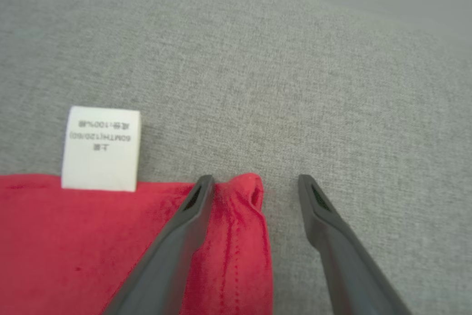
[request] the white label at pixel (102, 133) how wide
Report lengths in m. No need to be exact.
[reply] 0.03 m
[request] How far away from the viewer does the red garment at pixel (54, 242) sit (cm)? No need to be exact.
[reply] 8 cm
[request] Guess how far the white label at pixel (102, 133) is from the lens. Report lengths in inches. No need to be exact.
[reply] 3 in
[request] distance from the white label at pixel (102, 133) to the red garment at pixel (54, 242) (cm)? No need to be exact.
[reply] 4 cm
